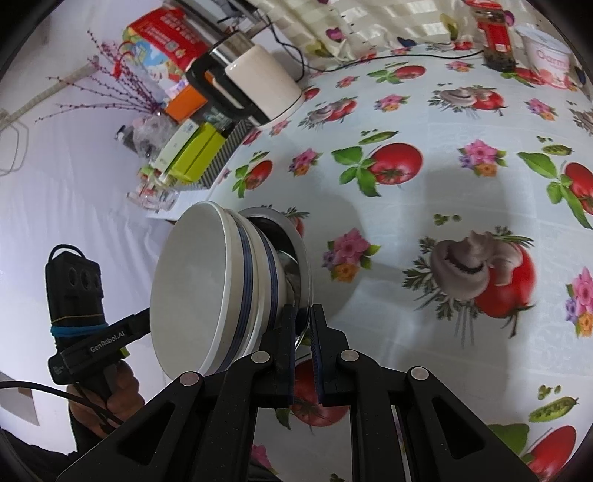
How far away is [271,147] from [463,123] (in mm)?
334

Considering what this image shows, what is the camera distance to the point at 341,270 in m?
0.215

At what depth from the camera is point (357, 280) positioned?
0.658ft

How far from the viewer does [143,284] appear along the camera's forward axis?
100.7cm

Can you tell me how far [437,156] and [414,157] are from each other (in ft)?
0.090

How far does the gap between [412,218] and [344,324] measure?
0.377ft

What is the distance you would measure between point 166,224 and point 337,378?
3.988 feet

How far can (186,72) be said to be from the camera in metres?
0.287

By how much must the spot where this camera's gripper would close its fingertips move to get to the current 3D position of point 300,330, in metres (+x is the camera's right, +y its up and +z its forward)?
(0.002, -0.010, 0.000)

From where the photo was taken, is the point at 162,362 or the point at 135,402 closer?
the point at 162,362

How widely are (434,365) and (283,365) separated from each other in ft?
0.422

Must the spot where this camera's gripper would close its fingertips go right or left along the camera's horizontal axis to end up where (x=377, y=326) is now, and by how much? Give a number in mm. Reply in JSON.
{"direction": "right", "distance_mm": 66}

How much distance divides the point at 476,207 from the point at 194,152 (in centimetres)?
57.0

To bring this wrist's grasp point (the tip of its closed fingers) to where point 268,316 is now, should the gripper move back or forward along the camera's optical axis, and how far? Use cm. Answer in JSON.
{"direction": "back", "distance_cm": 2.2}

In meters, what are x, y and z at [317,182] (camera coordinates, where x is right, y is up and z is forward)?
(0.027, 0.090, 0.286)

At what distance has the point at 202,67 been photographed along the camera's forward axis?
29.3cm

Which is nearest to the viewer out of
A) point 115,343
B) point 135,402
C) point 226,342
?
point 226,342

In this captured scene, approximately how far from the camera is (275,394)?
0.207ft

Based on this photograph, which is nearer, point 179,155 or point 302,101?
point 302,101

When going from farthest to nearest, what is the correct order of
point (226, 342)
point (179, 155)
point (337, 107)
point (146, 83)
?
point (146, 83) > point (179, 155) > point (337, 107) > point (226, 342)

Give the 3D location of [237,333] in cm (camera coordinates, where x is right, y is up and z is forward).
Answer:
(-2.6, -3.6, 9.5)

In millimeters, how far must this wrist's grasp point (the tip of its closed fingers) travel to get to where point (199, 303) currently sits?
77

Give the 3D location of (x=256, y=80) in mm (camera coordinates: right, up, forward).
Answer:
(-79, 344, 358)

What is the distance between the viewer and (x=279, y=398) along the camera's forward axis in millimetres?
63

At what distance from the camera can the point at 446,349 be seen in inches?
5.17

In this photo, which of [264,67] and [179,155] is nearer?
[264,67]

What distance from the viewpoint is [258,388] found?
6.6 centimetres
